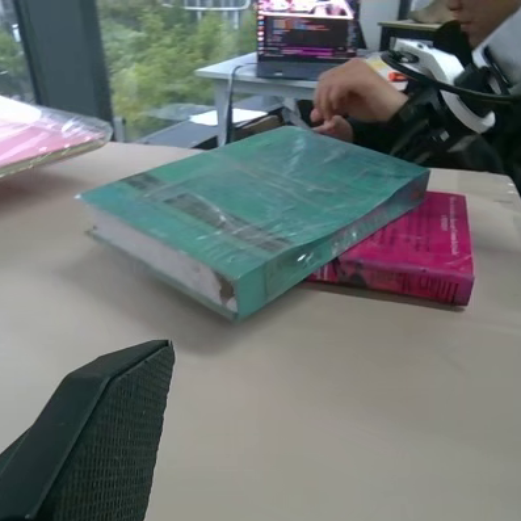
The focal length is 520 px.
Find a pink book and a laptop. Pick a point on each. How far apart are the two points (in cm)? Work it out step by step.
Pink book: at (417, 256), depth ≈ 38.7 cm
Laptop: at (307, 38), depth ≈ 99.2 cm
Difference across the image ≈ 50.8 cm
Depth difference = 99.2 - 38.7 = 60.5 cm
Straight-line distance = √(difference across the image² + depth difference²) = √(50.8² + 60.5²) = 79.0 cm
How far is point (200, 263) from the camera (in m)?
0.312
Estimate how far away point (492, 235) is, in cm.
48.7
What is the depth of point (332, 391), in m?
0.292
